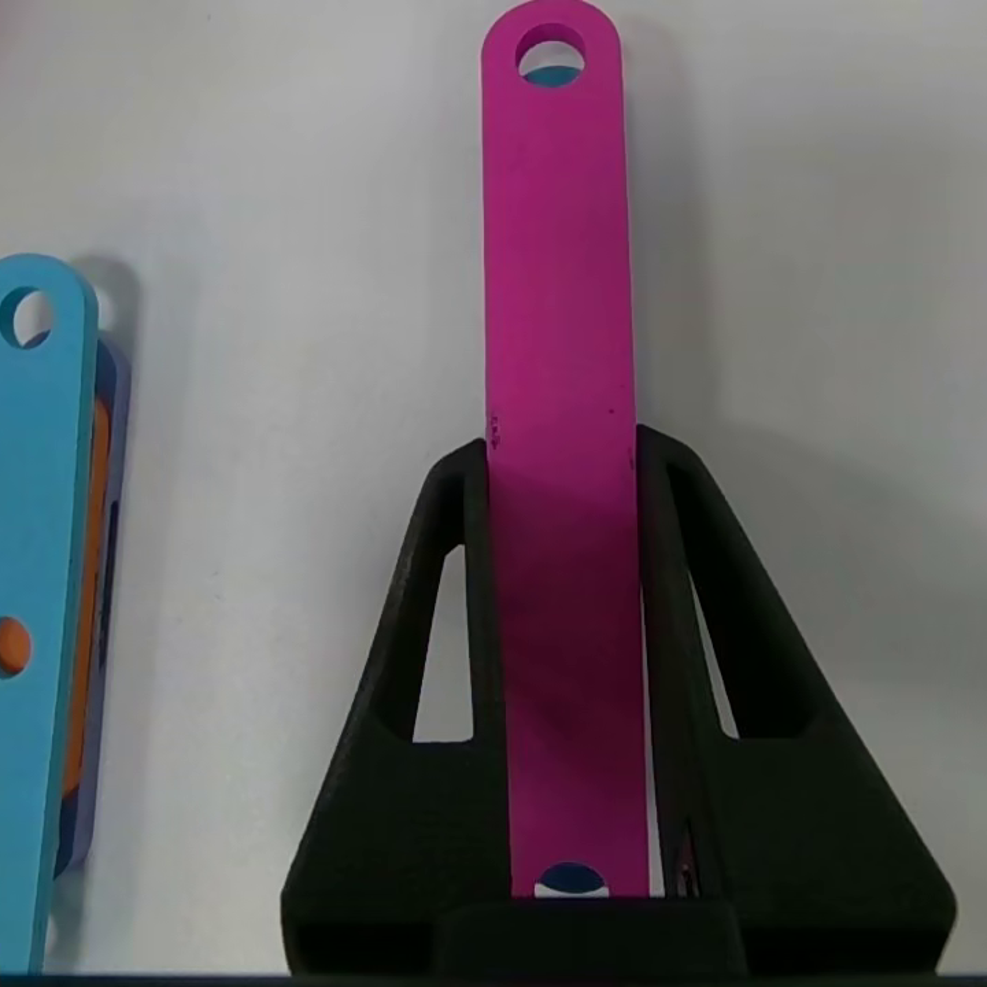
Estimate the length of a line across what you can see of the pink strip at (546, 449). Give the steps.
Actual size ≈ 2.0 cm
Opposite edges: (487, 453), (636, 445)
Apparent size = √((636 − 487)² + (453 − 445)²) = 149 px
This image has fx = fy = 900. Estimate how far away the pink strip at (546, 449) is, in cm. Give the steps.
Depth = focal length × actual size ÷ apparent size = 900 × 2.0 ÷ 149 = 12.1 cm
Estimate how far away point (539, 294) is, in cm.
12.4
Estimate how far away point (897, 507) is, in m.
0.123
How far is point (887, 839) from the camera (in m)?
0.075
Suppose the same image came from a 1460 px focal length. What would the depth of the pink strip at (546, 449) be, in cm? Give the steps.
Depth = focal length × actual size ÷ apparent size = 1460 × 2.0 ÷ 149 = 19.6 cm
